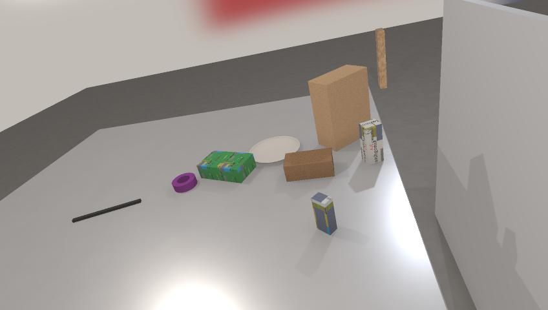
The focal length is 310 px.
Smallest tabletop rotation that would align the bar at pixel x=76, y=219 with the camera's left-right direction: 12°
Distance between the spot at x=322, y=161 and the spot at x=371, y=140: 4 inches
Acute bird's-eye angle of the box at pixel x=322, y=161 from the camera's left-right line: 7°
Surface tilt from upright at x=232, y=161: 90°
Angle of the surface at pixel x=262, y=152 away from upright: 89°
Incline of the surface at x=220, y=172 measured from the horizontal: 90°
